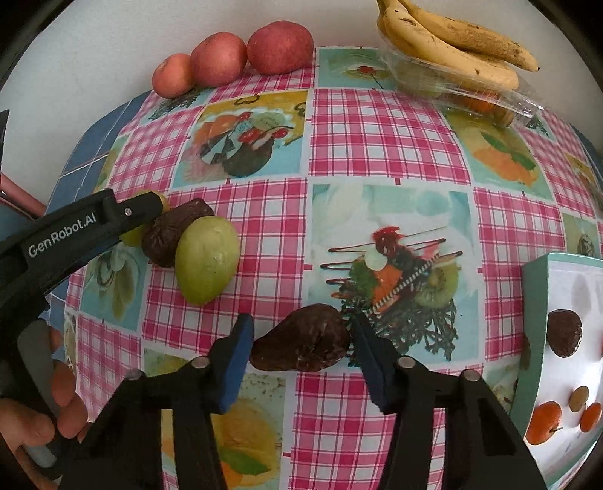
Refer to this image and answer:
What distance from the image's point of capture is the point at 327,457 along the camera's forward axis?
10.5cm

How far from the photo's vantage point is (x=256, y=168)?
0.163m

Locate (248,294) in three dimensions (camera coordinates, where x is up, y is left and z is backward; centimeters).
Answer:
(-2.3, 3.3, -14.2)

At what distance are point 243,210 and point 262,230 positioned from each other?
22 mm

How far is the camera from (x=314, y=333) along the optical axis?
10.1 centimetres

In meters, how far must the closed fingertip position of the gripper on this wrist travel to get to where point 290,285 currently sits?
0.024

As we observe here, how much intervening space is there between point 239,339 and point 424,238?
4.81 inches

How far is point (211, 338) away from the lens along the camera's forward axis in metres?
0.137

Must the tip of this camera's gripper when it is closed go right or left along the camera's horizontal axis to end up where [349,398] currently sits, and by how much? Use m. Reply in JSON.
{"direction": "right", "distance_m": 0.028}

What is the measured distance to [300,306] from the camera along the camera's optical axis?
0.135m

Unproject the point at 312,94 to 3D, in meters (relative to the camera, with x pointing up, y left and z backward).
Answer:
(0.162, -0.012, -0.185)

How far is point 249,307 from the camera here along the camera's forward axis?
0.139 metres

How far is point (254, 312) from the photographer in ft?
0.453

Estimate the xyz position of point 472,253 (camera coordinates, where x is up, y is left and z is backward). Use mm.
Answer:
(4, -116, -125)

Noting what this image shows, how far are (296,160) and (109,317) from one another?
0.214 meters

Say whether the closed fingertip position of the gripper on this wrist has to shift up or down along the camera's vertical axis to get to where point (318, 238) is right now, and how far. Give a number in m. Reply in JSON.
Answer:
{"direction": "up", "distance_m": 0.049}

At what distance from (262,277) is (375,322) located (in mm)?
74

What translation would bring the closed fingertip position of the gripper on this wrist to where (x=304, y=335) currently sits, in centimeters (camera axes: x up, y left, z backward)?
(0.1, -0.1, 2.7)

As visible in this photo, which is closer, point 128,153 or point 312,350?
point 312,350

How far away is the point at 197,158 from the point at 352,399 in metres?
0.219

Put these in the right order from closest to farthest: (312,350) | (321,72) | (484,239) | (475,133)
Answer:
1. (312,350)
2. (484,239)
3. (475,133)
4. (321,72)

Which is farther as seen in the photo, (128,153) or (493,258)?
(128,153)

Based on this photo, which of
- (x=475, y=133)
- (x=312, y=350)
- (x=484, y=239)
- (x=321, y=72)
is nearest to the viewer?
(x=312, y=350)

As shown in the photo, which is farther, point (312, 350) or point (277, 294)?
point (277, 294)

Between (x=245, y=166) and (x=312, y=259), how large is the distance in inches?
3.56

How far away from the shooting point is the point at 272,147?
0.548 ft

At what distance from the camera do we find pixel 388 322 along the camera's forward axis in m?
0.124
